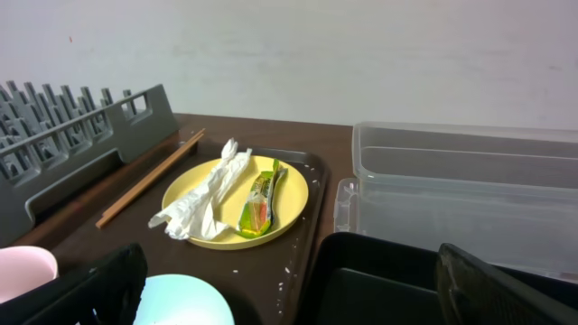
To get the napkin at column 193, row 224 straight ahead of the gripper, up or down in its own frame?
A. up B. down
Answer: B
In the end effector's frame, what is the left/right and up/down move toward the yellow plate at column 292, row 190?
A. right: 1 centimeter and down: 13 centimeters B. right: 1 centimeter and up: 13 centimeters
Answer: A
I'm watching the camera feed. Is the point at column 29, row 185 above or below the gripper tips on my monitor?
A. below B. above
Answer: B
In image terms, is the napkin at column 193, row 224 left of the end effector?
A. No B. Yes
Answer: B
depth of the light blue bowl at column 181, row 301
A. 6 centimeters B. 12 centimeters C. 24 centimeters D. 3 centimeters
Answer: C
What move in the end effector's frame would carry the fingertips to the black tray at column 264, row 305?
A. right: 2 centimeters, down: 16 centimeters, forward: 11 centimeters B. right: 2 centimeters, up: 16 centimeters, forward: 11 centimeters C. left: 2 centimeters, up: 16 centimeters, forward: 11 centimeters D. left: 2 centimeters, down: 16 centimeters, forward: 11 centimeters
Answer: D
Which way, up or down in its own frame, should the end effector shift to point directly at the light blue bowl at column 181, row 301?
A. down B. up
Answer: A
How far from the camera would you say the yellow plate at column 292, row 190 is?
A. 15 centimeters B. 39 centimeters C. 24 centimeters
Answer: B
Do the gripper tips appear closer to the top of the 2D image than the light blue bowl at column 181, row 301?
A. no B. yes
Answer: B
